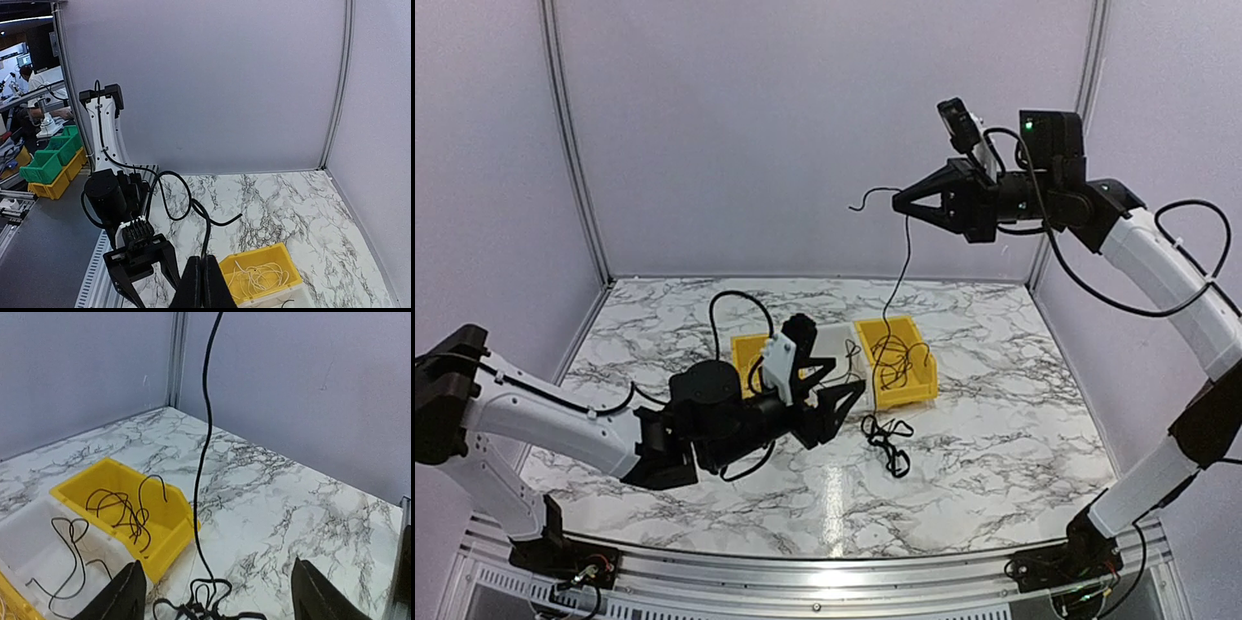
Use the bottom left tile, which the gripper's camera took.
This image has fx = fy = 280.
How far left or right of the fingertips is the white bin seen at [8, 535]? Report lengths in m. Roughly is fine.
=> The lateral shift required before the jaws line up with the white bin seen at [8, 535] is 0.25 metres to the left.
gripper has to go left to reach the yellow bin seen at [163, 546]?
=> Yes.
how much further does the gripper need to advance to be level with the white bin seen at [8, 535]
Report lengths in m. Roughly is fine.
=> Along the tool axis, the white bin seen at [8, 535] sits beyond the tool tip by 0.12 metres.
